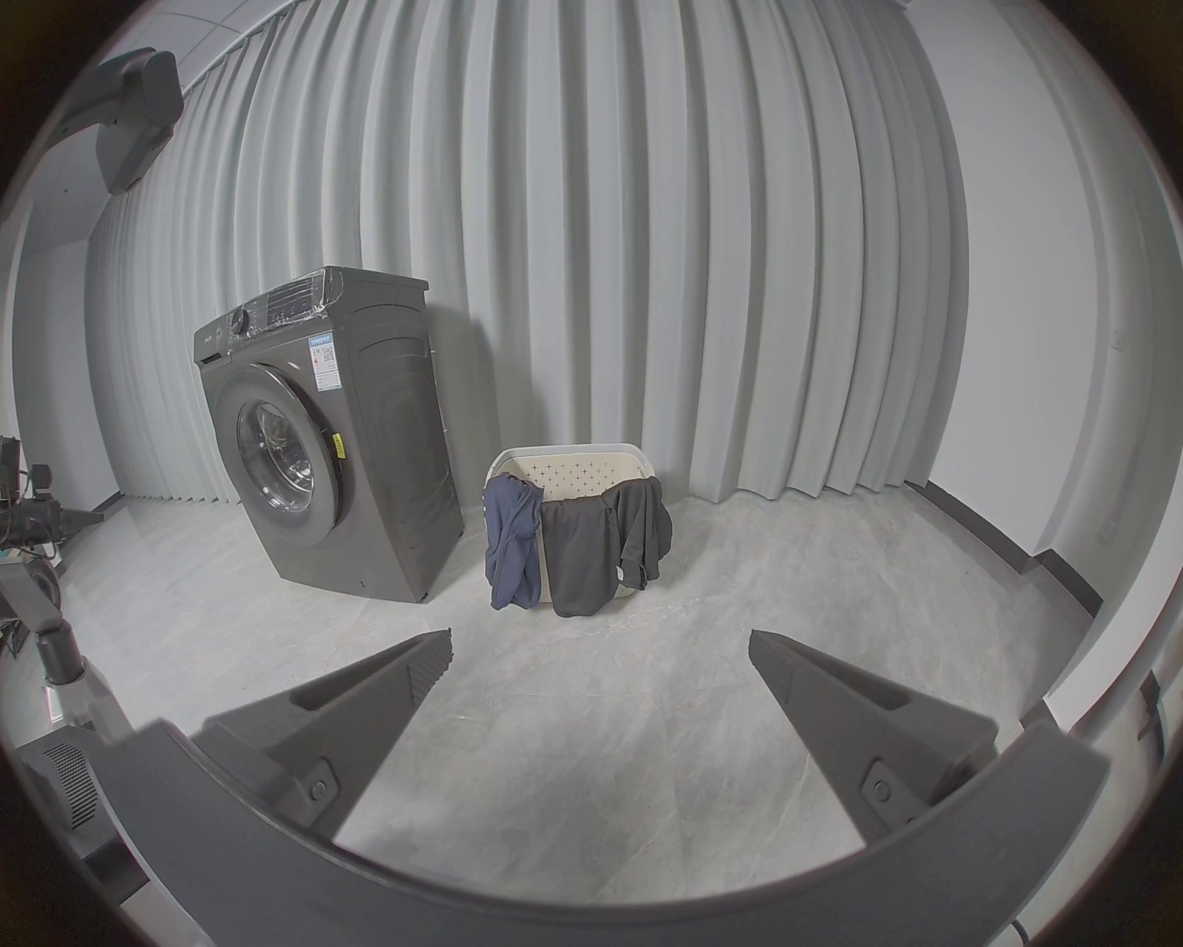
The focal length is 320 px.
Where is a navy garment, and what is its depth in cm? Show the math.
Pixel: (511, 501)
Opposite edges: (512, 476), (512, 603)
Size in the image = 603 - 476 = 127 px
Actual size ≈ 27.3 cm
Distance = focal length · actual size / size in the image = 320 · 27.3 / 127 = 68.8 cm
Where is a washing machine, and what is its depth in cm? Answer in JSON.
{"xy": [318, 376], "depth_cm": 50.8}
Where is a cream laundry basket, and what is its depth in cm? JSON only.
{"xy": [569, 471], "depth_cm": 91.5}
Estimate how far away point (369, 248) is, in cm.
82.6
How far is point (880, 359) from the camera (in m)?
0.975
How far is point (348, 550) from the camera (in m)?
0.699
